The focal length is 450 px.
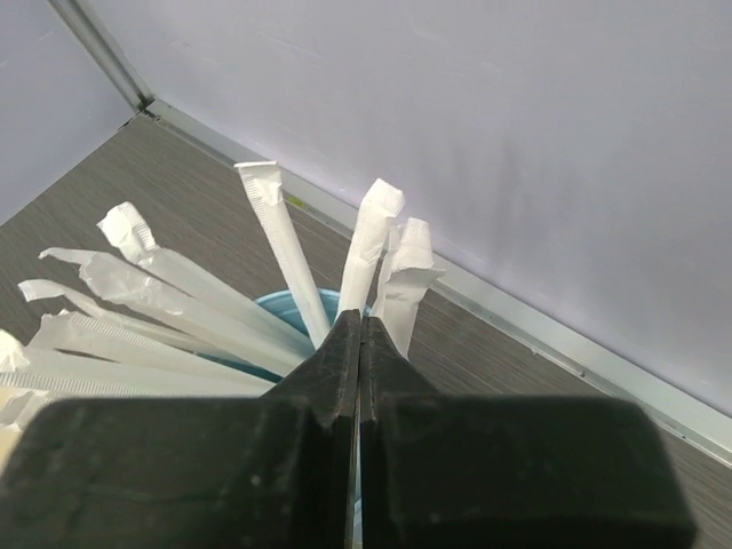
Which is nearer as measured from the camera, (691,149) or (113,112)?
(691,149)

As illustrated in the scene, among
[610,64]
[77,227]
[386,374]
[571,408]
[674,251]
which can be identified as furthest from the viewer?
[77,227]

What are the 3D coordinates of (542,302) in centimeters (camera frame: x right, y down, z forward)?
(13.7, 2.2, 34.9)

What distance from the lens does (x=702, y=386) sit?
29.2 cm

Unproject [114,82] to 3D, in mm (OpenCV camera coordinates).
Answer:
(-338, -255, 593)

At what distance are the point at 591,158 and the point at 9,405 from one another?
0.831ft

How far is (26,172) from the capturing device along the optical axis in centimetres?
57.3

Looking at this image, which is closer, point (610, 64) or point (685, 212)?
point (610, 64)

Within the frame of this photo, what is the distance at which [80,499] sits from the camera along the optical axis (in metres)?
0.030

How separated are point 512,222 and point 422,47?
0.127 metres

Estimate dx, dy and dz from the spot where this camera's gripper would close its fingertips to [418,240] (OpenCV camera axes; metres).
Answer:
(0.020, -0.029, 0.006)

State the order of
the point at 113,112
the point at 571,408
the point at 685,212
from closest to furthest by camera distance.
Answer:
the point at 571,408 < the point at 685,212 < the point at 113,112

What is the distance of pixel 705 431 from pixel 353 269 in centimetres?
26.8

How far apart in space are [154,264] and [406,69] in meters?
0.179

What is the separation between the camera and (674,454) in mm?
276

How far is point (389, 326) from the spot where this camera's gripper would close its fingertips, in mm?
14

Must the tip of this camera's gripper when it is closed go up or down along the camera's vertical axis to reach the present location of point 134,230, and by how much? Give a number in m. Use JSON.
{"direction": "up", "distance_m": 0.033}

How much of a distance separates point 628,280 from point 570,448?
27.3 centimetres

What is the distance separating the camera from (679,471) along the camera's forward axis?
272 mm

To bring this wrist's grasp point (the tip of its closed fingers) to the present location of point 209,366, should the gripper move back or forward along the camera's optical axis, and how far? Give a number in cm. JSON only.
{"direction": "forward", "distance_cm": 3.7}

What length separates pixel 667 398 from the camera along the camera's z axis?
297 mm

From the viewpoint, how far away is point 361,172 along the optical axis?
15.28 inches

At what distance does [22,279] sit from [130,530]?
0.560 metres

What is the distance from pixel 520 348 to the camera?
32.7 cm

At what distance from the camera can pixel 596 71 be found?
184 mm

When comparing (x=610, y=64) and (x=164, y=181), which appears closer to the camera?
(x=610, y=64)

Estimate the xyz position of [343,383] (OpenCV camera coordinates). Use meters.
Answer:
(-0.005, 0.022, 0.088)
